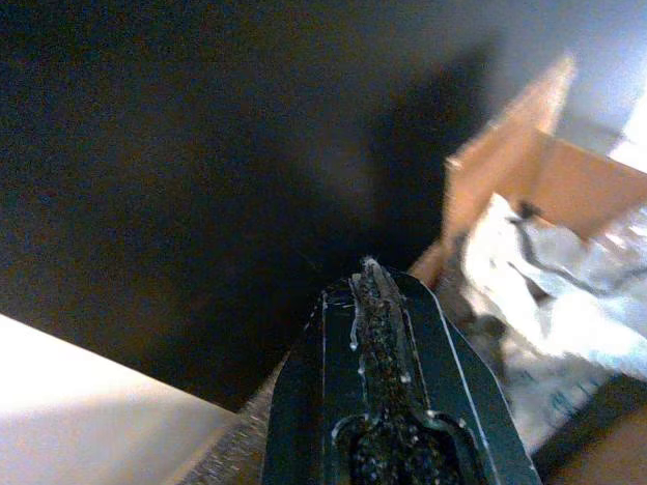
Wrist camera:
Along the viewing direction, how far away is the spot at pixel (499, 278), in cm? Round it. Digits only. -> 30
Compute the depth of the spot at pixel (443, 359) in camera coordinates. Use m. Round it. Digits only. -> 0.07
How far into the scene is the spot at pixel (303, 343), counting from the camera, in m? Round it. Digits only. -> 0.08
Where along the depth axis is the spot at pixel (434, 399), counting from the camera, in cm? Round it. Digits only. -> 6
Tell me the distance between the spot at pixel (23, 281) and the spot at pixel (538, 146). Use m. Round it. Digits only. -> 0.37
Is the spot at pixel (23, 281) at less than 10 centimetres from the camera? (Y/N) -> N.
